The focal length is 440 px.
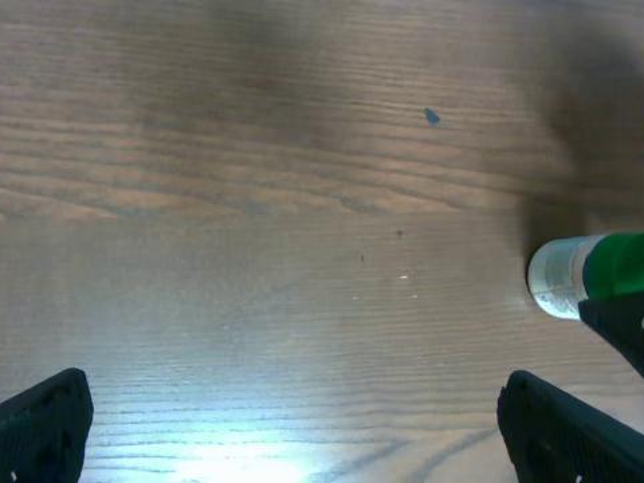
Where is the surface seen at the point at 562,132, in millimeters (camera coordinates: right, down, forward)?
(217, -99, 407)

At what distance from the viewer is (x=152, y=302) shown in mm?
302

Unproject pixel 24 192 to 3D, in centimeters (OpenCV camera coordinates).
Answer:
(-20.6, -3.4, 28.6)

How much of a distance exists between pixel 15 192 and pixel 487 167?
1.205 feet

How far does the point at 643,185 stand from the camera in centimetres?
42.6

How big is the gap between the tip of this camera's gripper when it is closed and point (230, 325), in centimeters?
23.0

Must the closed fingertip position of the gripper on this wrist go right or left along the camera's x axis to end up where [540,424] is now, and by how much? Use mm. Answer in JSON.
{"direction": "right", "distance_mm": 48}

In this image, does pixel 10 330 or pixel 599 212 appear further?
pixel 599 212

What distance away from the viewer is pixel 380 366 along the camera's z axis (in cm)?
34.2

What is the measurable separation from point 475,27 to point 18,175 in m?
0.389

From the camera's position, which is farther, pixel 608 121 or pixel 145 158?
pixel 608 121

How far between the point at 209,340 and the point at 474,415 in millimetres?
221

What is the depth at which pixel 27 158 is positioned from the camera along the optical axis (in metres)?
0.288

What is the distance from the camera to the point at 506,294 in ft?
1.238

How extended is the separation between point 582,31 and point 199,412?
1.562 feet

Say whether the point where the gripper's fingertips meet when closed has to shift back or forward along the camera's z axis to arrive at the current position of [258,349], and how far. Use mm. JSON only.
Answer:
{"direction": "forward", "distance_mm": 224}

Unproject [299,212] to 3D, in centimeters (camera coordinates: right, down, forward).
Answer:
(-1.8, -2.2, 33.6)

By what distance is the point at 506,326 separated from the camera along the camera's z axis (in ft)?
1.229

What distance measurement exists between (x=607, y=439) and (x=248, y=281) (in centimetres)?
27.2

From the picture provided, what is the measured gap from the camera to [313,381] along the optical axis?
1.075 feet

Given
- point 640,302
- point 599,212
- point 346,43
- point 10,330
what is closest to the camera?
point 640,302

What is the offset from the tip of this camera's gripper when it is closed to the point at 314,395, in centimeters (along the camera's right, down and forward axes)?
(0.1, 8.2, 23.2)

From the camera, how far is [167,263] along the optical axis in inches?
12.08

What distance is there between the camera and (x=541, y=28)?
412mm

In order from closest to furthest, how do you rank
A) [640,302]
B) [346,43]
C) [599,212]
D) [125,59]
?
1. [640,302]
2. [125,59]
3. [346,43]
4. [599,212]

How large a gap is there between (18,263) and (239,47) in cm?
22.5

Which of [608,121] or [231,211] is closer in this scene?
[231,211]
